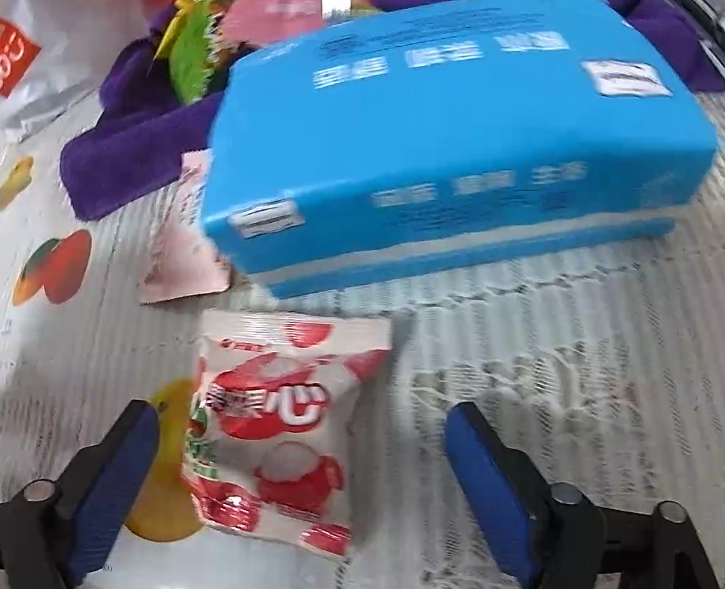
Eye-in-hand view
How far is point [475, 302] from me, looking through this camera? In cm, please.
approximately 13.7 cm
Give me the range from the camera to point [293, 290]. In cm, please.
approximately 14.7 cm
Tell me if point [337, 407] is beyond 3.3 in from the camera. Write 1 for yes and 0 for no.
1
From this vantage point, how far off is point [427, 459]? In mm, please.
approximately 118 mm
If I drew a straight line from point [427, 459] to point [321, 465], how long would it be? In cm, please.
approximately 3.3 cm
